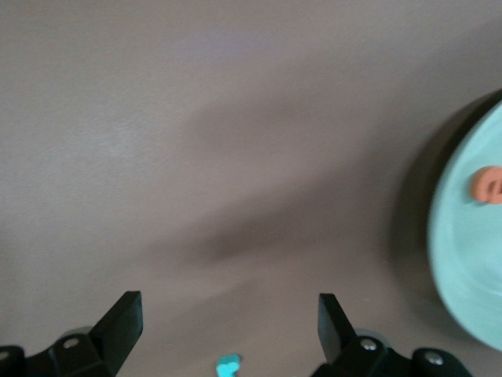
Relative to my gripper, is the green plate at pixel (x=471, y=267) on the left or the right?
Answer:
Right
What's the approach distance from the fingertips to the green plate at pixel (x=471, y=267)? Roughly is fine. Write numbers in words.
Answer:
Two inches
